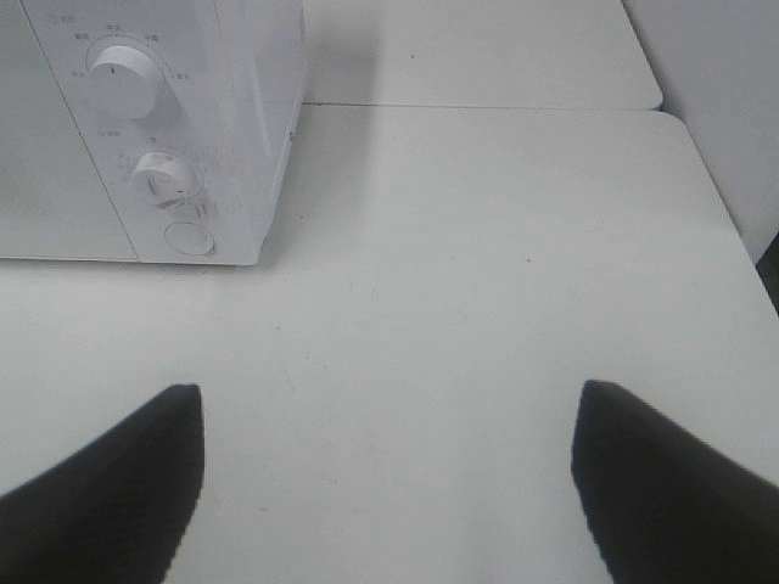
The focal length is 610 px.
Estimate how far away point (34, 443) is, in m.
0.393
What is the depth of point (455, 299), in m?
0.472
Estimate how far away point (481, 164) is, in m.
0.583
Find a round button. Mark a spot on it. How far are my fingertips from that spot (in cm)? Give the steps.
Where the fingertips would meet: at (390, 426), depth ~ 12.0 cm
Round button: at (188, 237), depth ~ 45.0 cm
Forward = object depth - fingertip depth = 45.0 - 12.0 = 33.0 cm
Right of the fingertips ~ -14.9 cm
Down from the fingertips ~ -5.4 cm
Distance = sqrt(forward**2 + right**2 + down**2) = sqrt(33.0**2 + (-14.9)**2 + (-5.4)**2) = 36.6 cm
